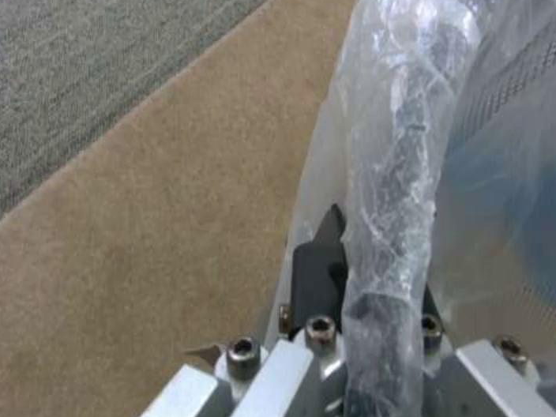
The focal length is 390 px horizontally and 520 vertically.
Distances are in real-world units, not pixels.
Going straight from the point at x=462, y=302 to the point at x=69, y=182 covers 0.43 m.
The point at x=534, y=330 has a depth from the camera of 0.20 m.
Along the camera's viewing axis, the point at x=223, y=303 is 0.42 m out.
